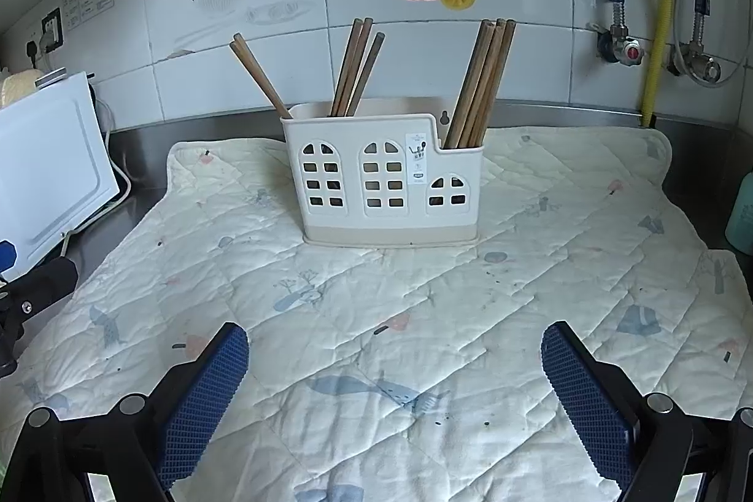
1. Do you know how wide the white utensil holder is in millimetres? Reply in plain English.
The width of the white utensil holder is 187 millimetres.
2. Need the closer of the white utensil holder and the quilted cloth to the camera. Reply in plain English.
When the white utensil holder and the quilted cloth are compared by distance to the camera, the closer is the quilted cloth.
